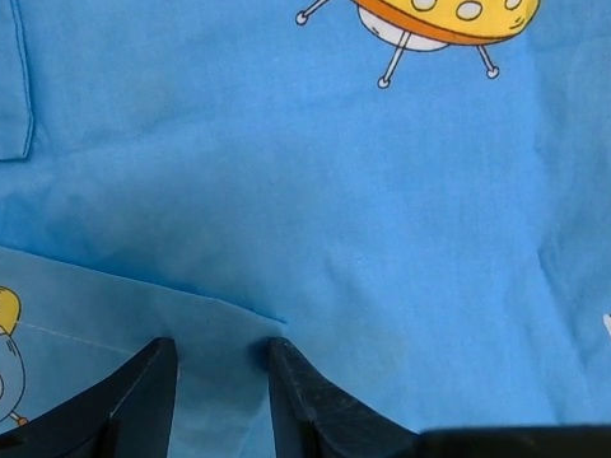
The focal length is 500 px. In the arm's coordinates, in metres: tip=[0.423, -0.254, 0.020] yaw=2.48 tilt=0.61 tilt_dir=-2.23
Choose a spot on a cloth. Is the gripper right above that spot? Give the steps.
Cloth: at (248, 196)
Where the gripper would land: (219, 346)
Error right in the picture ≈ 0.009 m
Error up in the picture ≈ 0.045 m
Picture right, in the arm's axes = (cos(yaw), sin(yaw)) = (cos(2.48), sin(2.48)) = (-0.789, 0.614)
Picture up, in the arm's axes = (-sin(yaw), cos(yaw)) = (-0.614, -0.789)
Move = error right × picture right + error up × picture up = 0.009 × (-0.789, 0.614) + 0.045 × (-0.614, -0.789) = (-0.035, -0.030) m
New position = tip + move = (0.423, -0.254) + (-0.035, -0.030) = (0.388, -0.284) m
Distance to move = √((-0.035)² + (-0.030)²) = 0.046 m
Lined up (within 0.02 m)? 0.046 ≥ 0.02, so no
